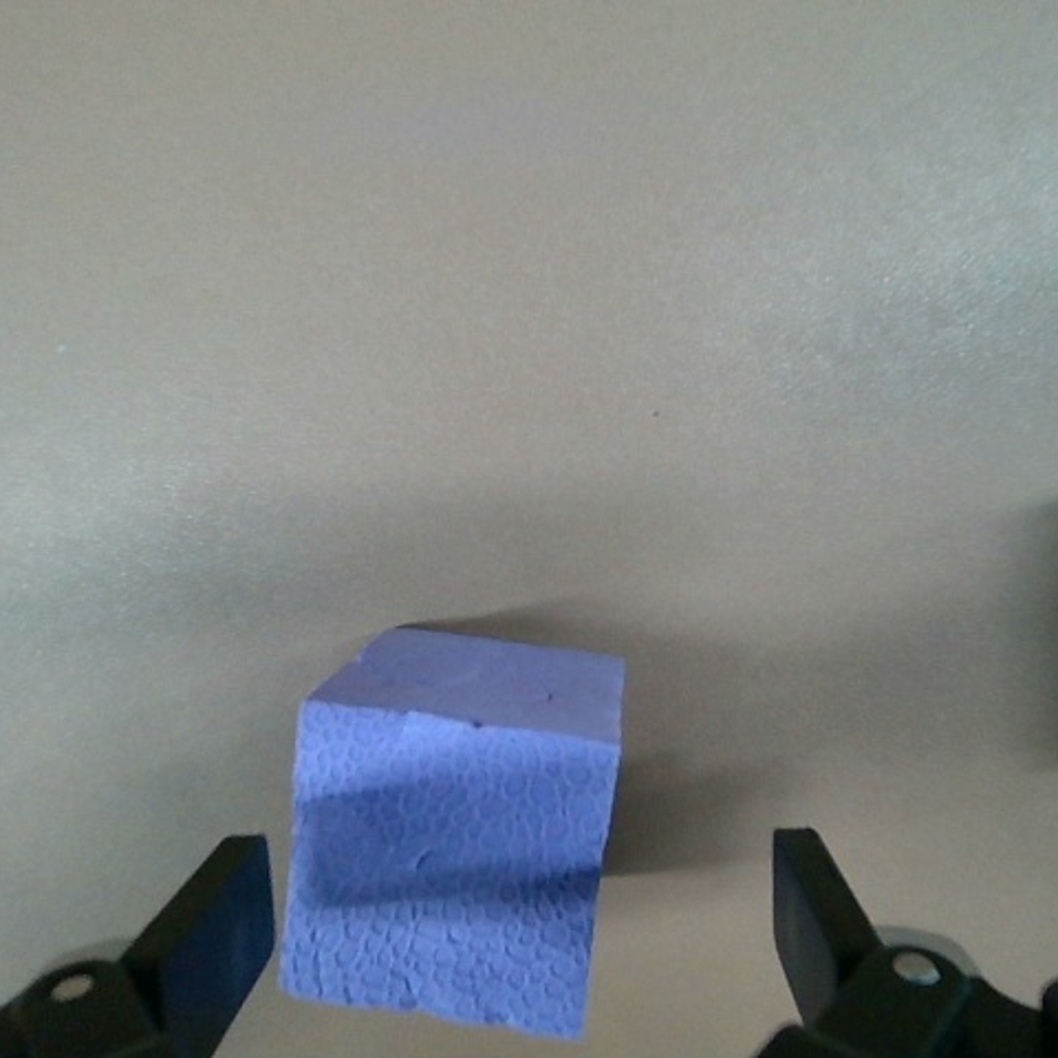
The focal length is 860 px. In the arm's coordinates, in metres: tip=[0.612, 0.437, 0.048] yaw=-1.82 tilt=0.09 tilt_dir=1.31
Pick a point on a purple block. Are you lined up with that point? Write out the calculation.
Purple block: at (455, 754)
Going straight down, the gripper lands at: (524, 842)
Gap right in the picture: about -0.010 m
Gap up in the picture: about 0.022 m
Picture right, in the arm's axes = (cos(yaw), sin(yaw)) = (cos(-1.82), sin(-1.82)) = (-0.247, -0.969)
Picture up, in the arm's axes = (-sin(yaw), cos(yaw)) = (0.969, -0.247)
Move = gap right * picture right + gap up * picture up = -0.010 * (-0.247, -0.969) + 0.022 * (0.969, -0.247) = (0.024, 0.004) m
Goal = tip + move = (0.612, 0.437) + (0.024, 0.004) = (0.636, 0.441) m
Length of the move = sqrt(0.024^2 + 0.004^2) = 0.024 m
Lined up (within 0.02 m)? 0.024 >= 0.02, so no
